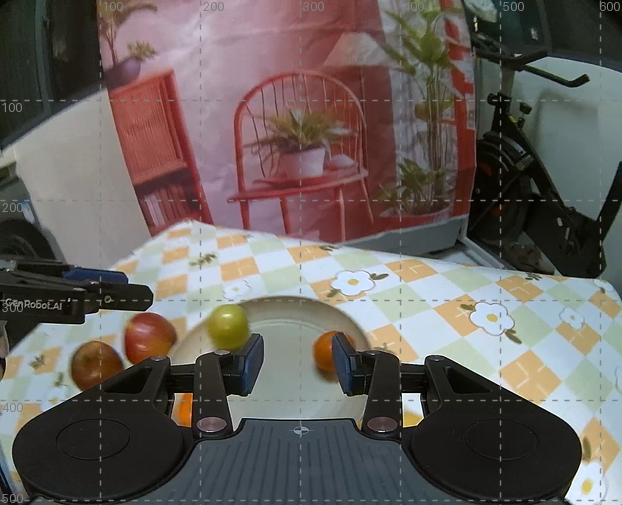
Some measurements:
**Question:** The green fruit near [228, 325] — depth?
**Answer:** 27.2 centimeters

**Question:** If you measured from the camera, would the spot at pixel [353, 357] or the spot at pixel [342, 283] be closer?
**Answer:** The spot at pixel [353, 357]

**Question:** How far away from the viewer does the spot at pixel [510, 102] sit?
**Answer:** 75.9 centimeters

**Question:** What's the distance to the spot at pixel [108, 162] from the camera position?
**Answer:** 93.7 centimeters

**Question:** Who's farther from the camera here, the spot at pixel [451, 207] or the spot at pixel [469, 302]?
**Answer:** The spot at pixel [451, 207]

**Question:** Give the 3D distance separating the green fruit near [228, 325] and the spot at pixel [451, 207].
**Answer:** 110.6 centimeters

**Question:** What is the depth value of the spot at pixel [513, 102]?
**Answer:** 74.8 centimeters

